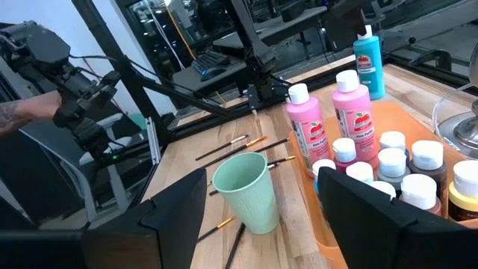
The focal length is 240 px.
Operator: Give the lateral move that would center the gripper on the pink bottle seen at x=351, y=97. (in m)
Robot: Something like 0.136 meters right.
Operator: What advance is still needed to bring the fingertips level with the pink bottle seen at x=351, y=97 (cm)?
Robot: Still 23.3 centimeters.
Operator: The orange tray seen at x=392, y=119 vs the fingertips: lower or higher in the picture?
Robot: The orange tray seen at x=392, y=119 is higher in the picture.
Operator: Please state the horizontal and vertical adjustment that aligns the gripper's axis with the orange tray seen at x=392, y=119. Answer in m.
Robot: Shift 0.248 meters right and 0.068 meters down.
